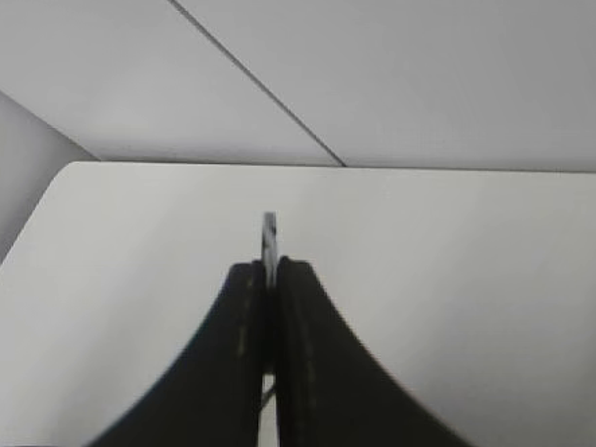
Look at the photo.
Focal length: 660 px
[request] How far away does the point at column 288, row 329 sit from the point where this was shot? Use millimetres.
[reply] 93
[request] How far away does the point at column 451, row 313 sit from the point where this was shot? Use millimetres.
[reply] 310
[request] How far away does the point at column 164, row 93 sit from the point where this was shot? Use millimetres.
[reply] 434
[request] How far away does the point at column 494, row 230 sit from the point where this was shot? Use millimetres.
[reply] 315
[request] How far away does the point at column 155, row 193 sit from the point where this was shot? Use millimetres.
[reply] 540
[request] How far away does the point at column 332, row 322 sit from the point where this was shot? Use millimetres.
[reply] 95
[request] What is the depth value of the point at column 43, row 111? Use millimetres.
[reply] 621
